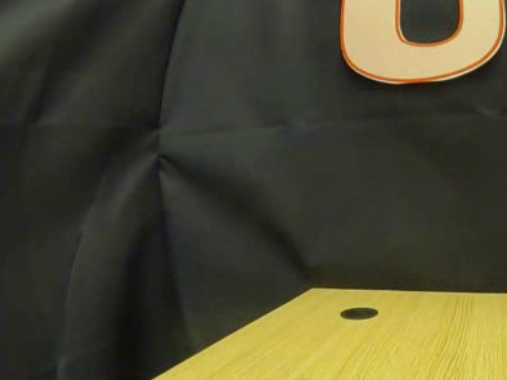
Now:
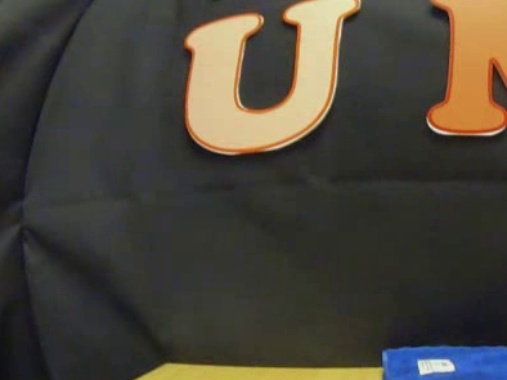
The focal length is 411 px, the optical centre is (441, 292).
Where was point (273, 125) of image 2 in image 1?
[442, 58]
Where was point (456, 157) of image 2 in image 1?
out of view
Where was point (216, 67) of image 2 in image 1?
[372, 4]
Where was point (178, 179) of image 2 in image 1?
[336, 107]
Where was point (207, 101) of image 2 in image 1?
[366, 34]
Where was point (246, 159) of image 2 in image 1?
[413, 88]
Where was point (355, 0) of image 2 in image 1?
out of view
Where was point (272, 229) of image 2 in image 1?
[443, 157]
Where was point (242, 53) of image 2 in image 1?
out of view
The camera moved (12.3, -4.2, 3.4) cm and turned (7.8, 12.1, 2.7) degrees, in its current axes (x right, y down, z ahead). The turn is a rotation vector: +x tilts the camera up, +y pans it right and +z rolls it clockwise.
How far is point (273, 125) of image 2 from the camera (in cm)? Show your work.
Same point in image 1: (442, 58)
Lens distortion: too large to triangulate
Estimated depth ≈ 55.2 cm
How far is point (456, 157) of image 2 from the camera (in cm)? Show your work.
Same point in image 1: out of view, so can't triangulate
Estimated depth ≈ 59.4 cm
